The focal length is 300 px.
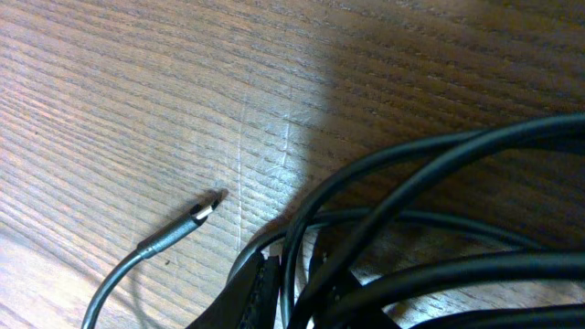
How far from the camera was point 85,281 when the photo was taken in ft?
0.472

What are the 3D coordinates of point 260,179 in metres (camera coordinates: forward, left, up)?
(0.093, 0.011, -0.005)

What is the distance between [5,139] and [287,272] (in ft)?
0.449

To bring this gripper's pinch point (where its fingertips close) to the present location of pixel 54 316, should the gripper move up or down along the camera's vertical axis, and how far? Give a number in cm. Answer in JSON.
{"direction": "down", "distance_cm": 5.2}

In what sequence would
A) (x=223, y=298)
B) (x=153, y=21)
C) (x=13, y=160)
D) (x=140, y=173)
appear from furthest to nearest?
(x=13, y=160) > (x=140, y=173) > (x=153, y=21) > (x=223, y=298)

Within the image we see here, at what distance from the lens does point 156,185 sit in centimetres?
10.8

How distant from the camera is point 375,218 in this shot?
0.258 feet

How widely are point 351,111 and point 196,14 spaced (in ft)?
0.168

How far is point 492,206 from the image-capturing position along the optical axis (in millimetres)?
74

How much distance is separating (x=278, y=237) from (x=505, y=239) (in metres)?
0.063

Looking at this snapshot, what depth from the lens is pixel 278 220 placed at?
9.6 centimetres

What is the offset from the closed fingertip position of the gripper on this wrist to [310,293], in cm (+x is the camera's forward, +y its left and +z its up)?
(-1.7, -0.5, 0.0)

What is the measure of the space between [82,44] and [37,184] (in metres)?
0.073

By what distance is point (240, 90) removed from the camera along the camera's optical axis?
0.086 meters

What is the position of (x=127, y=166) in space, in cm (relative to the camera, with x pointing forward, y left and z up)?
(11.0, 6.2, -0.1)

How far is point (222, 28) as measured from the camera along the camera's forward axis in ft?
0.269

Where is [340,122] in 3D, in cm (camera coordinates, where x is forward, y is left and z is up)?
(8.0, -1.2, 1.1)

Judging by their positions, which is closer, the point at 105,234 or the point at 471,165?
the point at 471,165

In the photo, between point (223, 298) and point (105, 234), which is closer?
point (223, 298)

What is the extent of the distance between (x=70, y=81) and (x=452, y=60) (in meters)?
0.123

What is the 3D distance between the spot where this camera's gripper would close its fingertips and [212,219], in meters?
0.033

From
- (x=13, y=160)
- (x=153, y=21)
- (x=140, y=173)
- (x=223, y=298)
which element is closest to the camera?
(x=223, y=298)

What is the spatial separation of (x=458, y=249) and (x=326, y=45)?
6.5 centimetres

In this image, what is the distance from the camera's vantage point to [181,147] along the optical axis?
99 millimetres

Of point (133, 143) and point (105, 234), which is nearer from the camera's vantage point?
point (133, 143)

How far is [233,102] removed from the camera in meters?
0.088

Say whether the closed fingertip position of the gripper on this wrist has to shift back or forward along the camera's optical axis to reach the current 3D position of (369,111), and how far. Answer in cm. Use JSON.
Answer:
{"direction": "back", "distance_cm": 1.9}
